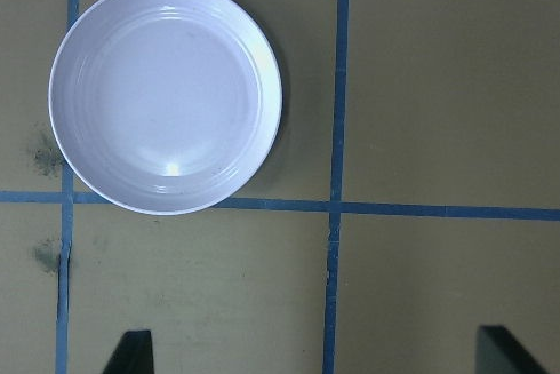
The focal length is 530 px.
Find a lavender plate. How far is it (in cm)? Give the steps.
Location: (165, 97)
Opposite edges: (48, 97), (281, 97)
Apparent size = 281 − 48 = 233 px
Real size ≈ 19.8 cm
Depth = focal length × real size ÷ apparent size = 530 × 19.8 ÷ 233 = 45.0 cm
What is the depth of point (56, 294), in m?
0.47
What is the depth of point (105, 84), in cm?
46.6
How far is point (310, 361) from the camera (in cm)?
46.9
